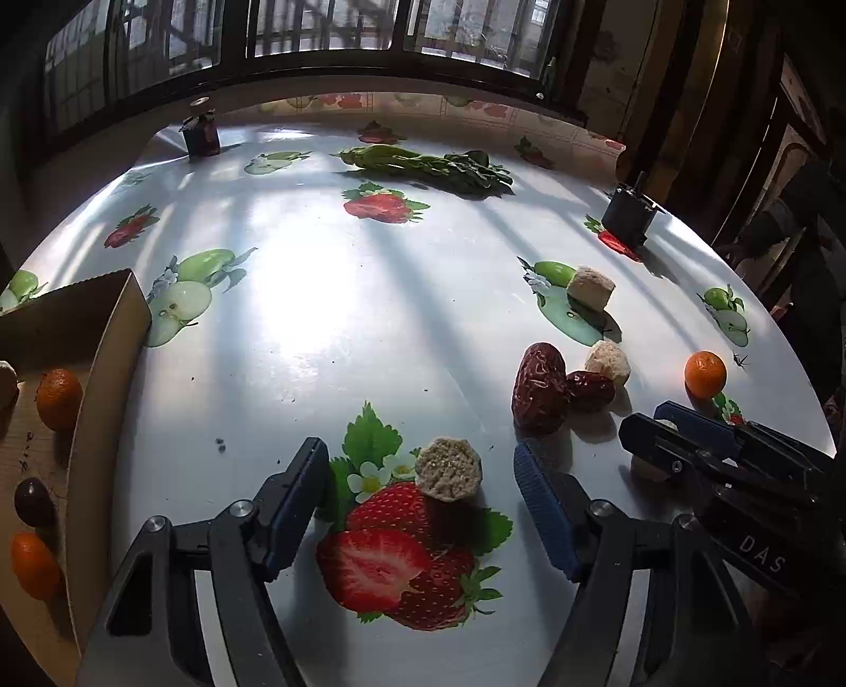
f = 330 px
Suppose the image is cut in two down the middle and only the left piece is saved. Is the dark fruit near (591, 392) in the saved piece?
no
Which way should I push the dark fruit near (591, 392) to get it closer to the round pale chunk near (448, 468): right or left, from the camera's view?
left
